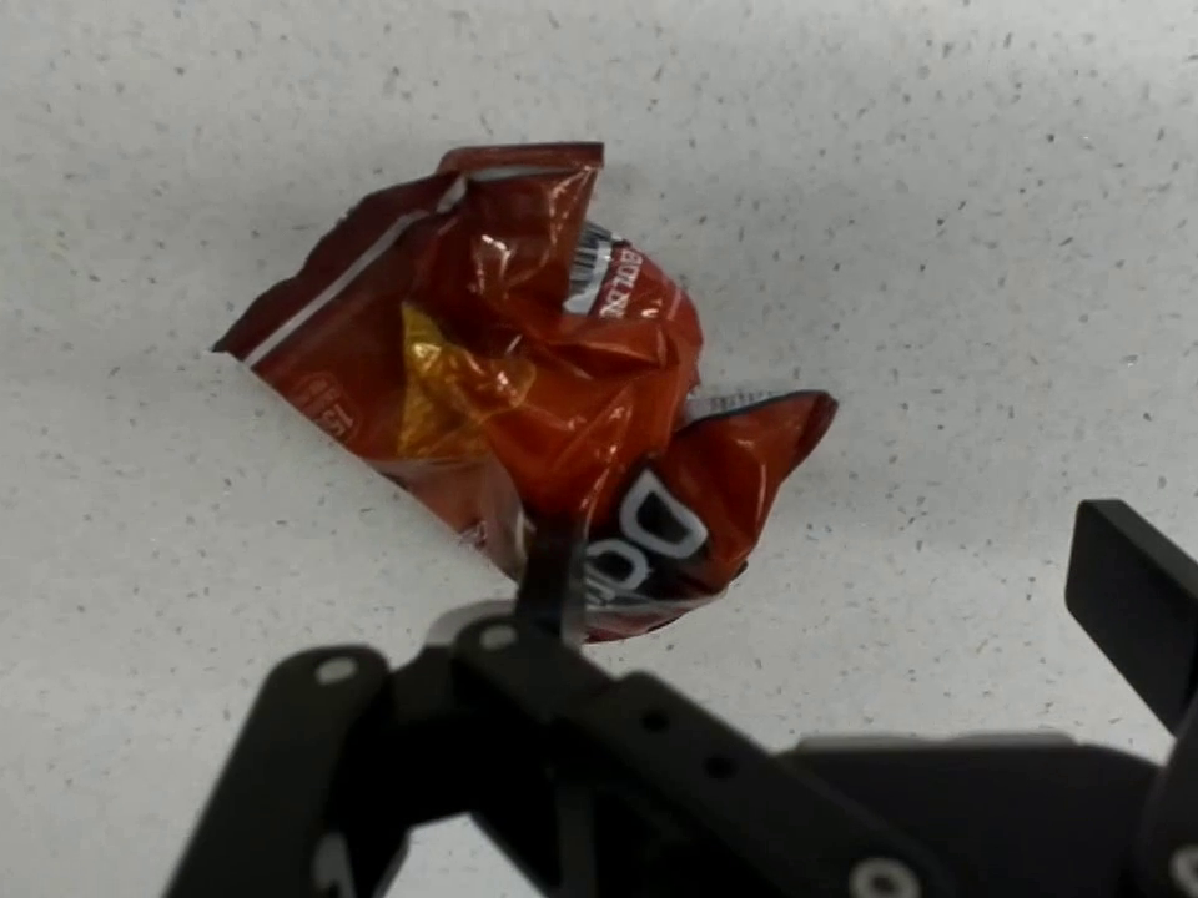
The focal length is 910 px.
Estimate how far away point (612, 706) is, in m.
0.092
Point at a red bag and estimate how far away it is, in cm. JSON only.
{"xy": [562, 374], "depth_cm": 20.8}
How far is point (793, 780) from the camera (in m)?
0.080
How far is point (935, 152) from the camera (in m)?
0.223
